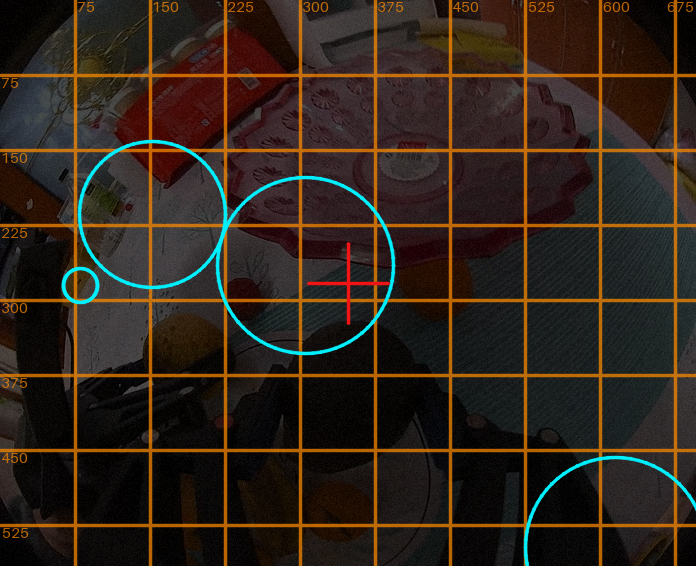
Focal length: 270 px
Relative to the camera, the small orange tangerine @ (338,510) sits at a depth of 0.106 meters.
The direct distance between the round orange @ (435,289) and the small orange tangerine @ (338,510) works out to 0.127 meters.
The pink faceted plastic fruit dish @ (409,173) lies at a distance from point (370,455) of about 0.203 meters.
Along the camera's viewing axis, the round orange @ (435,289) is 0.130 meters out.
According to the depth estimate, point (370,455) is 0.094 meters from the camera.
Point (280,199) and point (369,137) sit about 0.128 meters from each other.
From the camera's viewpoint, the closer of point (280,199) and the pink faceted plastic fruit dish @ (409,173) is point (280,199).
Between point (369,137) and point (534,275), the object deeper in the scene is point (369,137).
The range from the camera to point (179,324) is 0.156 meters.
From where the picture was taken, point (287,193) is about 0.183 meters away.
